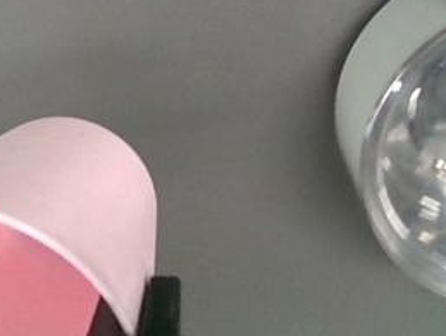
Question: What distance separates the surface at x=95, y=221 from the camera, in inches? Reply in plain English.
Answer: The range from the camera to the surface at x=95, y=221 is 5.8in.

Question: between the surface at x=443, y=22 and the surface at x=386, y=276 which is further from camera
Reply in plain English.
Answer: Of the surface at x=443, y=22 and the surface at x=386, y=276, the more distant from the viewpoint is the surface at x=386, y=276.

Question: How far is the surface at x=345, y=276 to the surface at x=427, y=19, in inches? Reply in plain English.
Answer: The surface at x=345, y=276 and the surface at x=427, y=19 sit about 12.2in from each other.

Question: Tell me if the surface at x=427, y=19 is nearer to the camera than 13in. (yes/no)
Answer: No.

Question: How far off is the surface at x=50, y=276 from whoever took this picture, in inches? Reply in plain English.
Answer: From the lens, the surface at x=50, y=276 is about 8.4in away.

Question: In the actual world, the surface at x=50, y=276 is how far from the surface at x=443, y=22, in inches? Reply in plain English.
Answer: The vector from the surface at x=50, y=276 to the surface at x=443, y=22 has a length of 13.1in.

